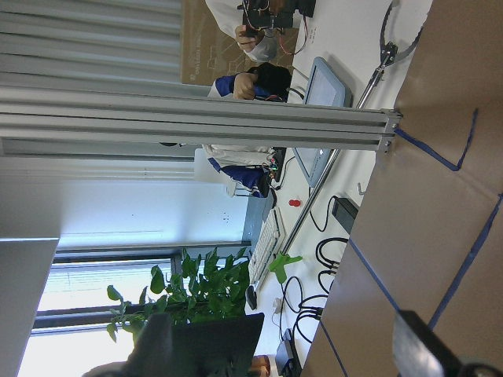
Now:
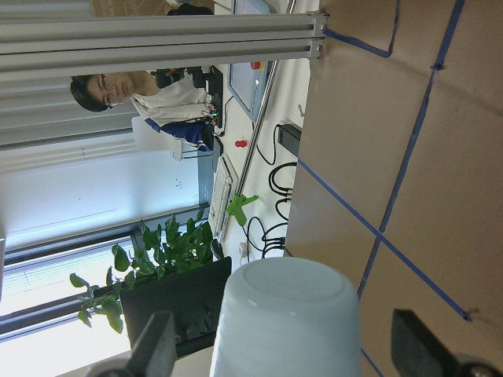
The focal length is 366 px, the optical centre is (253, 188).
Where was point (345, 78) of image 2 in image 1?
[409, 178]
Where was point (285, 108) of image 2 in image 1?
[344, 183]
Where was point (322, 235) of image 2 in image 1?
[361, 321]
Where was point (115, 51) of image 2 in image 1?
[201, 127]
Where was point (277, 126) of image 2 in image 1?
[334, 198]
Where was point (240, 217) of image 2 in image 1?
[280, 274]
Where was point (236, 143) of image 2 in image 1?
[290, 201]
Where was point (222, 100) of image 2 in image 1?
[284, 157]
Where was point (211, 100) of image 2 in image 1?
[273, 154]
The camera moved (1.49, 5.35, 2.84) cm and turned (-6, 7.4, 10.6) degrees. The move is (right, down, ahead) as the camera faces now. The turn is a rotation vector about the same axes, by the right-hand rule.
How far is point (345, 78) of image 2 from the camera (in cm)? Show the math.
Match in image 1: (409, 178)
Lens distortion: small
Without the rotation = (409, 178) rotated by (6, -7.4, -10.6) degrees = (350, 117)
Shift in y = 117 - 78 = 39 px
Pixels from centre = 117 - 188 = -71 px
Depth = (focal length · move down - pixels from centre · move ahead) / shift = (366 · 5.35 - (-71) · 2.84) / 39 = (1958.1 - (-201.64)) / 39 = 2159.74 / 39 = 55.4 cm
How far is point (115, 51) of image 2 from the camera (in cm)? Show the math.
Match in image 1: (201, 127)
Lens distortion: small
Without the rotation = (201, 127) rotated by (6, -7.4, -10.6) degrees = (135, 100)
Shift in y = 100 - 51 = 49 px
Pixels from centre = 100 - 188 = -88 px
Depth = (focal length · move down - pixels from centre · move ahead) / shift = (366 · 5.35 - (-88) · 2.84) / 49 = (1958.1 - (-249.92)) / 49 = 2208.02 / 49 = 45.1 cm
